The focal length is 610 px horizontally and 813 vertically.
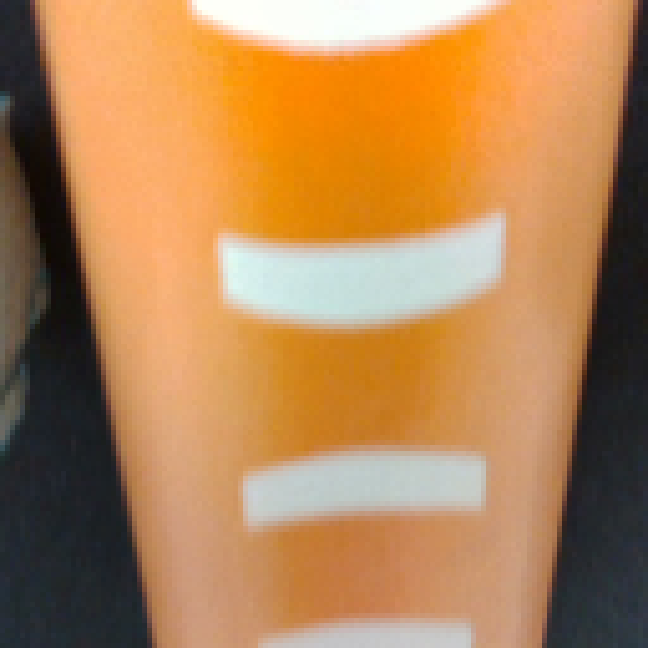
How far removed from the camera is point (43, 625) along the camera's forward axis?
0.286 feet

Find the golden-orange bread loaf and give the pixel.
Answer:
(341,331)

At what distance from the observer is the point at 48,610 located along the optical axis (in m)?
0.09
